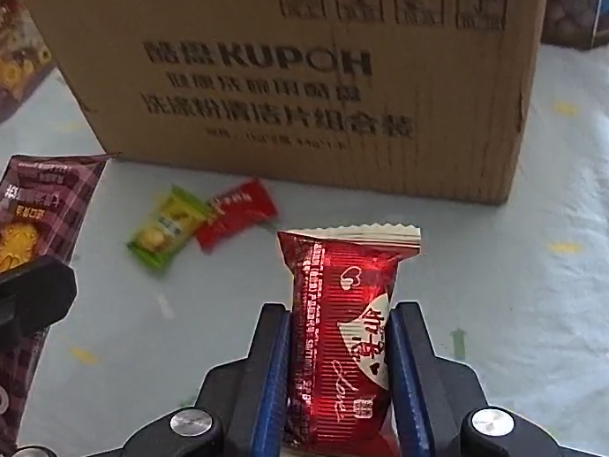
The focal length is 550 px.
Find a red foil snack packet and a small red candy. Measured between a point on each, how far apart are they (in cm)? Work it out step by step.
Red foil snack packet: pixel (345, 342), depth ≈ 10.3 cm
Small red candy: pixel (235, 223), depth ≈ 26.0 cm
Offset across the image ≈ 5.2 cm
Depth offset = 26.0 − 10.3 = 15.7 cm
Total distance = √(offset across the image² + depth offset²) = √(5.2² + 15.7²) = 16.5 cm
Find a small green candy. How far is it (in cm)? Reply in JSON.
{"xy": [166, 238], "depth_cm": 25.1}
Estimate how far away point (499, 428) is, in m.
0.07
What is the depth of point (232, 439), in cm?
7.2
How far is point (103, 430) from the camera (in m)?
0.20
